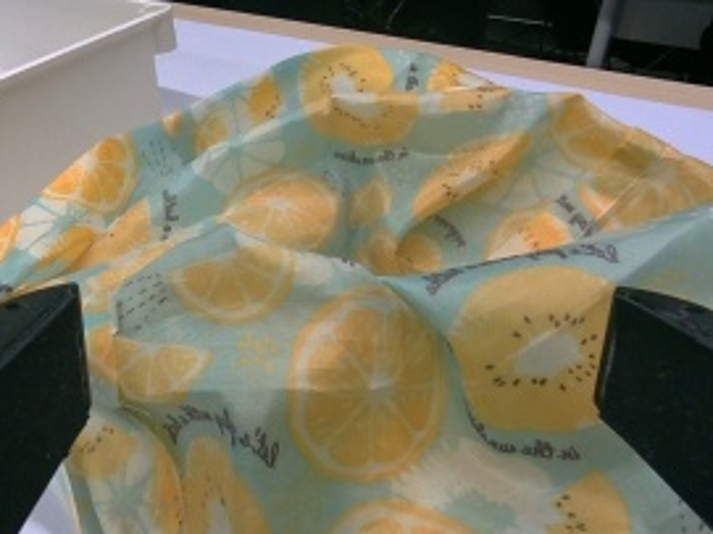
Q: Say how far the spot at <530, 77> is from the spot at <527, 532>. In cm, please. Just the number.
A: 37.7
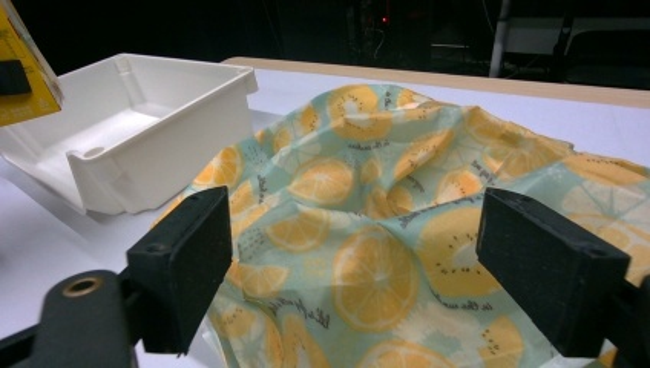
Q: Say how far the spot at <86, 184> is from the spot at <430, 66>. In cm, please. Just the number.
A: 168.3
